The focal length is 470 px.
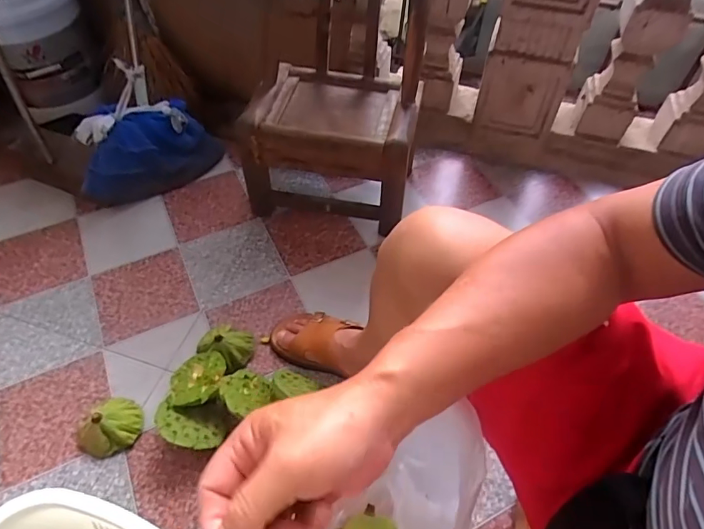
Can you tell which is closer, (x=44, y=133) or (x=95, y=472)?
(x=95, y=472)

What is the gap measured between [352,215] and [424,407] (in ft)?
2.57

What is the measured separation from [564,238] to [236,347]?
649 mm

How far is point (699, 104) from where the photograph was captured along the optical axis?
1021 mm

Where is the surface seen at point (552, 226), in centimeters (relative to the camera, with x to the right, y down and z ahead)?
(15.9, -3.0, 37.0)

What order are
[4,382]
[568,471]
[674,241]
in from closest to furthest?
[674,241] → [568,471] → [4,382]

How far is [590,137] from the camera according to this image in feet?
3.76

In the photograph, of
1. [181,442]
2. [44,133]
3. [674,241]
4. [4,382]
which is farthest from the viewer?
[44,133]

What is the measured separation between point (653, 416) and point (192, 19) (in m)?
1.33

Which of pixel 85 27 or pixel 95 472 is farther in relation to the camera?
pixel 85 27

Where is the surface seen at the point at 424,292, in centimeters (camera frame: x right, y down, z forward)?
(6.5, 2.5, 42.1)

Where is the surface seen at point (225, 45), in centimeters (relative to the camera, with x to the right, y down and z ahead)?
(-33.3, -57.7, 125.4)

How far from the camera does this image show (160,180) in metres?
1.15

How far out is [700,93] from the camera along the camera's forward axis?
102.0 cm

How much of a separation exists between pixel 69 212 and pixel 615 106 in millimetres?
1297

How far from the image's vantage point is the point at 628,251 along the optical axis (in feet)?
1.13

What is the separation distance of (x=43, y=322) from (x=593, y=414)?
3.211 feet

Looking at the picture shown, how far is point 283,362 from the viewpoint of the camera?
0.88 m

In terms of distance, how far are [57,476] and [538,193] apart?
1123 millimetres

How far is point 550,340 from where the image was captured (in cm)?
34.7

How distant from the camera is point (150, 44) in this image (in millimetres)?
1228

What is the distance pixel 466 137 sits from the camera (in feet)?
3.95

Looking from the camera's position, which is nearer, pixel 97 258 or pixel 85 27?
pixel 97 258
